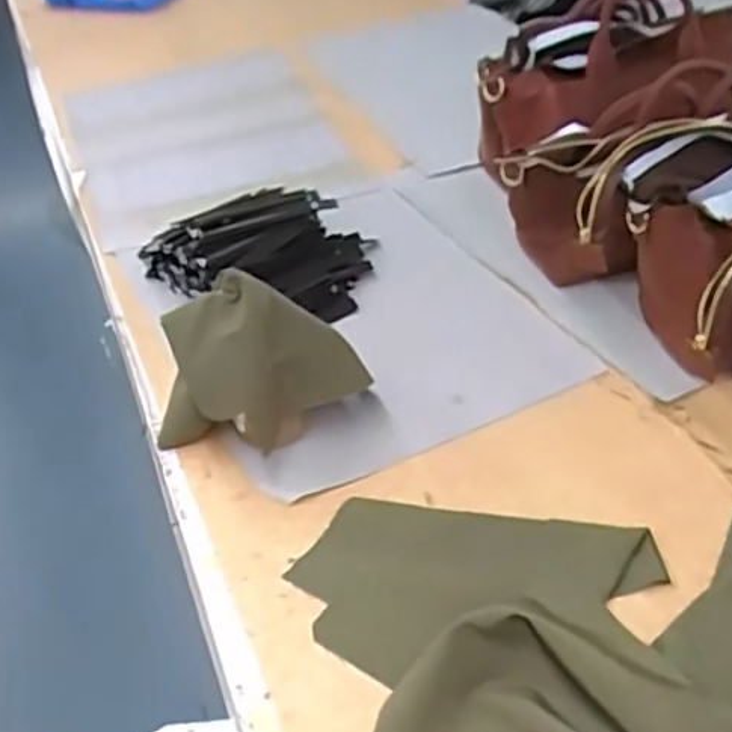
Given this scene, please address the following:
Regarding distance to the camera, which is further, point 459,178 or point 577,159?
point 459,178

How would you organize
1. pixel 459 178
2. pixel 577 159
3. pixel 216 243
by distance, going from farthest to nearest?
pixel 459 178 → pixel 216 243 → pixel 577 159

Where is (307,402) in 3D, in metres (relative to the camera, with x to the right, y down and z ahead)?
(-0.053, 0.033, 0.792)

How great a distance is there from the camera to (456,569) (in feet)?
2.271

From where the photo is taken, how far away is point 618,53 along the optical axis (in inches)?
36.68

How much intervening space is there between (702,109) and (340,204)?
1.348ft

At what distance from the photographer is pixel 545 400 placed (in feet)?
2.729

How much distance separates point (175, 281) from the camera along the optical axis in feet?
3.334

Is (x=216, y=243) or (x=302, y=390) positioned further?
(x=216, y=243)

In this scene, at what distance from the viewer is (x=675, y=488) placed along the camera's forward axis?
2.386ft

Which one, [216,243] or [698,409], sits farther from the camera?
[216,243]

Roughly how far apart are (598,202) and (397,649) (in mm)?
409

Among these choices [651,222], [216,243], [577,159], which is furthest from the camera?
[216,243]

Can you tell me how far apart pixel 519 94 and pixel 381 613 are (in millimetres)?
589

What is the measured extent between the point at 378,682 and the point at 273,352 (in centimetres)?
27.3

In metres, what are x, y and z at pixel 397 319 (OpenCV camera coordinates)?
(0.035, -0.051, 0.971)

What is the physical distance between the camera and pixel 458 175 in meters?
1.151

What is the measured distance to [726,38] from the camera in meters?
0.935

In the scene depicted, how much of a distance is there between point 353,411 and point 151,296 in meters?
0.362

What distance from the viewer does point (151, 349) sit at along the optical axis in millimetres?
1032

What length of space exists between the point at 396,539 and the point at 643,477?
0.220 meters

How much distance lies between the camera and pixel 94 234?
1.140m

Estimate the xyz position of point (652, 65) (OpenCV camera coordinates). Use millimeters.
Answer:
(300, -314, 924)
